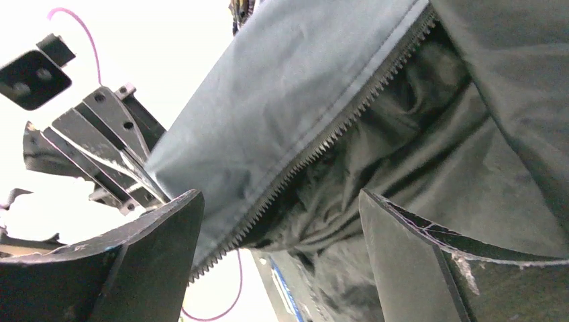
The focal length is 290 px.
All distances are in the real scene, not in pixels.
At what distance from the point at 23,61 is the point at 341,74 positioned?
0.756 ft

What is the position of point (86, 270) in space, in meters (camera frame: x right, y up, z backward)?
(-0.042, -0.023, -0.061)

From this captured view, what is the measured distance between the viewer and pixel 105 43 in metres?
0.599

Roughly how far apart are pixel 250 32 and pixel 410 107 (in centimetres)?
10.2

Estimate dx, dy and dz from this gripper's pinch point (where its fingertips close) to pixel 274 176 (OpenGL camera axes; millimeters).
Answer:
(-4, 9, -19)

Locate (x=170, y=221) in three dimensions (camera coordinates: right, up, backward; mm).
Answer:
(-41, -22, -106)

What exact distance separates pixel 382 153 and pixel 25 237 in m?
0.522

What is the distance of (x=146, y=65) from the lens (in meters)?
0.645

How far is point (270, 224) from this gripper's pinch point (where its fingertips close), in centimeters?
14.1

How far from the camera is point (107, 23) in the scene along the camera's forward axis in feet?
1.912

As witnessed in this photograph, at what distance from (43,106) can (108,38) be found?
0.456 meters

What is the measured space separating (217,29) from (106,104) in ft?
1.636

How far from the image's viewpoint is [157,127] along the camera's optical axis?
10.22 inches

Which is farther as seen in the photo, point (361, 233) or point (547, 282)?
point (361, 233)

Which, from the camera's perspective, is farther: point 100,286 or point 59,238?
point 59,238

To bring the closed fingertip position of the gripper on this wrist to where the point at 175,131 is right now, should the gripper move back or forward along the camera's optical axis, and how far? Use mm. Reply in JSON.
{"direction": "forward", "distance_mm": 28}

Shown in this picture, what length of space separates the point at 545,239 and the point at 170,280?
15.3 centimetres

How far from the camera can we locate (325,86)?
0.150 meters

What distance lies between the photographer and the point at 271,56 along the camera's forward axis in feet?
0.513

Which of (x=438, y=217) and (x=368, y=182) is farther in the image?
(x=368, y=182)

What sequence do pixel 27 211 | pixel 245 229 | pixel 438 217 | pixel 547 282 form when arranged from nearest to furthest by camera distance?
1. pixel 547 282
2. pixel 438 217
3. pixel 245 229
4. pixel 27 211

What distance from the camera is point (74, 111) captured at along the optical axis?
22.3cm

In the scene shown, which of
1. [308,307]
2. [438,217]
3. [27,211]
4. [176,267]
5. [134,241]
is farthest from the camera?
[27,211]

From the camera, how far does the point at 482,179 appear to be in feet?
0.456

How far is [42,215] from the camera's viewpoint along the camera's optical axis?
42.2 centimetres

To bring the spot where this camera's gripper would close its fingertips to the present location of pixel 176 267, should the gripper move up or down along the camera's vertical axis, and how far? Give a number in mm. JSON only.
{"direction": "down", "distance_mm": 24}

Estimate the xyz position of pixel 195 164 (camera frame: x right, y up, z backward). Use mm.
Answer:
(-52, -2, -173)
